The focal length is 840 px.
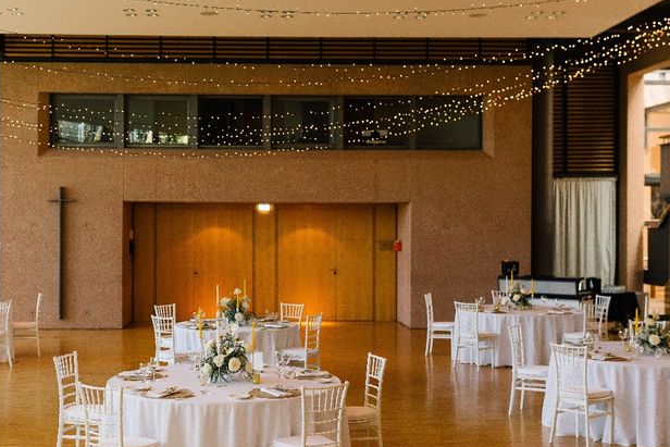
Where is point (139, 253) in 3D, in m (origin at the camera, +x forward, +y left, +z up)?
(17.32, 4.07, -0.63)

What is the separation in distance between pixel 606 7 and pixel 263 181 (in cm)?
691

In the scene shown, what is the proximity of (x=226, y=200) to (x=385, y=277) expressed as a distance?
3842 mm

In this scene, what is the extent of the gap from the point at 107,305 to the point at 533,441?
991 cm

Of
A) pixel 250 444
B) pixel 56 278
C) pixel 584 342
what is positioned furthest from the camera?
pixel 56 278

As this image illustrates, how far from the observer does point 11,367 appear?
39.0 ft

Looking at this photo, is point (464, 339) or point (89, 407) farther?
point (464, 339)

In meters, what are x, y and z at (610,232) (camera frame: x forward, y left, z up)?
(18.64, -5.90, -0.19)

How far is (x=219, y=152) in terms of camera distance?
1625 centimetres

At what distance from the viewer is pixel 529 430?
348 inches

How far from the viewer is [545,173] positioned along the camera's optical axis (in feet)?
56.0

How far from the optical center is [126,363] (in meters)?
12.2

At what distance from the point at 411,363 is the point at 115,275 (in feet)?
20.9

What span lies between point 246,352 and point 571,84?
13364 millimetres

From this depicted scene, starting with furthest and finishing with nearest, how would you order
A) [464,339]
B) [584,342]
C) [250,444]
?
[464,339] → [584,342] → [250,444]

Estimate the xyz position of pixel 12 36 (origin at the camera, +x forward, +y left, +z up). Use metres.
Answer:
(15.66, 6.12, 3.56)

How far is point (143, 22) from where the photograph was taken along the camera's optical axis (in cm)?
1312

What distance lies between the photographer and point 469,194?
16.7 meters

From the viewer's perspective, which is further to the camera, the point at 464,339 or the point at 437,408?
the point at 464,339

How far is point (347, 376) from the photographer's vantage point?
11.4 meters

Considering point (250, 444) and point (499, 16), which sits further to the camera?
point (499, 16)

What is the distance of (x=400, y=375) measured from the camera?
11.7 metres

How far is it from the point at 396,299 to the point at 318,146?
370 cm
